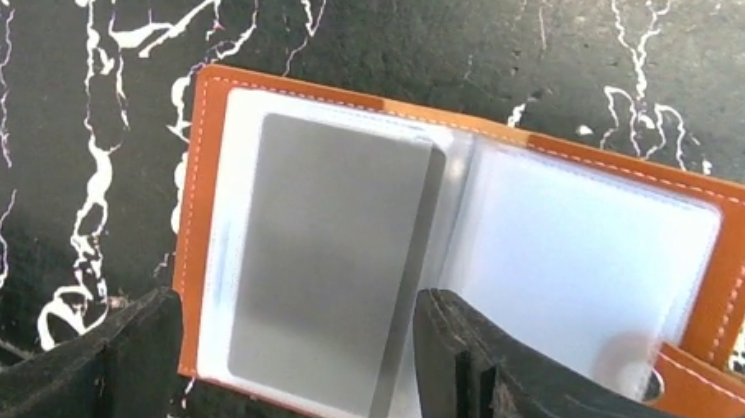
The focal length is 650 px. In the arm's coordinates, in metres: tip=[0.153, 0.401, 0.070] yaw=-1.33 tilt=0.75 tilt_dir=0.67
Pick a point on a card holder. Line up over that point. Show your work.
Card holder: at (336, 201)
Spot straight below the gripper: (353, 257)
Offset right in the image ≈ -0.005 m
Offset up in the image ≈ 0.016 m
Image right, in the arm's axes = (cos(yaw), sin(yaw)) = (cos(-1.33), sin(-1.33)) = (0.238, -0.971)
Image up, in the arm's axes = (-sin(yaw), cos(yaw)) = (0.971, 0.238)
Move = offset right × image right + offset up × image up = -0.005 × (0.238, -0.971) + 0.016 × (0.971, 0.238) = (0.014, 0.009) m
New position = tip + move = (0.153, 0.401) + (0.014, 0.009) = (0.167, 0.410) m
Length of the move = √(0.014² + 0.009²) = 0.017 m
Lined up before the move (within 0.02 m)? 0.017 < 0.02, so yes
